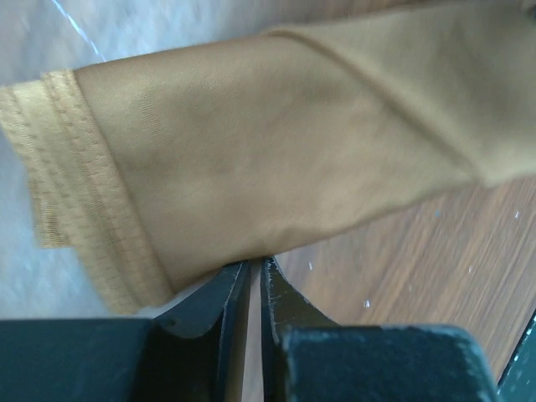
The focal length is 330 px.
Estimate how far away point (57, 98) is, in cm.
10.8
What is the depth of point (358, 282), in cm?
18.0
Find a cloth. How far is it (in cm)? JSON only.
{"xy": [179, 163], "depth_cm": 12.4}
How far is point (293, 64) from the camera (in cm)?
12.8
